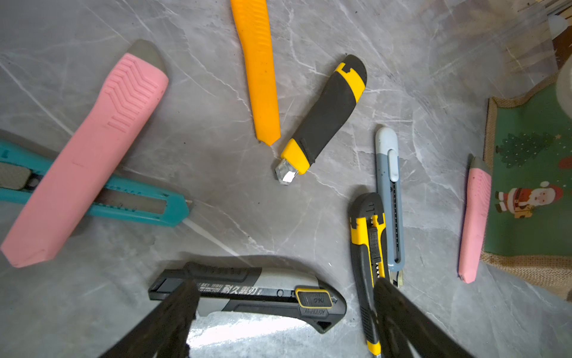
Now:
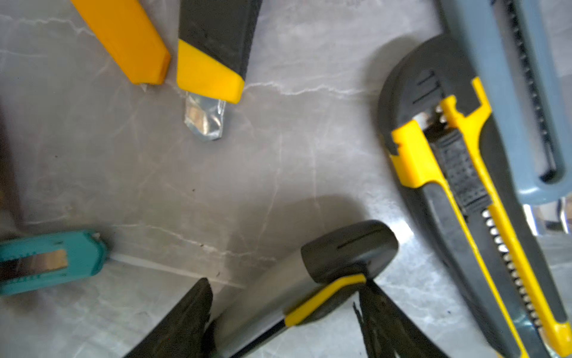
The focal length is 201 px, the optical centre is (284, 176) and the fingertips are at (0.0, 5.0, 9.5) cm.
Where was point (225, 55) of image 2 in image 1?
[308, 153]
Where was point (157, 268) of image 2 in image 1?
[211, 240]
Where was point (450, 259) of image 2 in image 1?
[362, 282]
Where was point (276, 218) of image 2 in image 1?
[294, 237]
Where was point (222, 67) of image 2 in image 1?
[304, 158]
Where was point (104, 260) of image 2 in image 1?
[181, 220]
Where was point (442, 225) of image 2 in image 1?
[363, 264]
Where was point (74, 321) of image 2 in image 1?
[114, 258]
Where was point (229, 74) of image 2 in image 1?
[306, 162]
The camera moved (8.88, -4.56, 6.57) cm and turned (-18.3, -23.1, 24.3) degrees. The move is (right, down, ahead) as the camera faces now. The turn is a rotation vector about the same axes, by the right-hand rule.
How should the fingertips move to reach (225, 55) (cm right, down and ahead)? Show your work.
Match in image 1: (308, 153)
Lens distortion: small
With the camera's turn undone = (308, 153) rotated by (18.3, 23.1, -24.3) degrees = (374, 45)
Parallax in x = 374 - 225 = 149 px
Pixels from centre = 374 - 284 = 90 px
Depth = (focal length · move right - pixels from centre · move ahead) / parallax = (201 · 8.88 - 90 · 6.57) / 149 = (1784.88 - 591.3) / 149 = 1193.58 / 149 = 8.0 cm
Right of the camera ≈ -2.3 cm
Down from the camera ≈ -4.5 cm
From the fingertips = (right, down, depth) - fingertips = (-2.3, -4.5, 8.0) - (0.0, 5.0, 9.5) = (-2.3, -9.5, -1.5) cm
Between the fingers? no
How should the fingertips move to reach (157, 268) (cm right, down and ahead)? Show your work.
Match in image 1: (211, 240)
Lens distortion: small
With the camera's turn undone = (211, 240) rotated by (18.3, 23.1, -24.3) degrees = (311, 179)
Parallax in x = 311 - 157 = 154 px
Pixels from centre = 311 - 284 = 27 px
Depth = (focal length · move right - pixels from centre · move ahead) / parallax = (201 · 8.88 - 27 · 6.57) / 154 = (1784.88 - 177.39) / 154 = 1607.49 / 154 = 10.4 cm
Right of the camera ≈ -6.6 cm
Down from the camera ≈ 4.5 cm
From the fingertips = (right, down, depth) - fingertips = (-6.6, 4.5, 10.4) - (0.0, 5.0, 9.5) = (-6.6, -0.5, 0.9) cm
Between the fingers? no
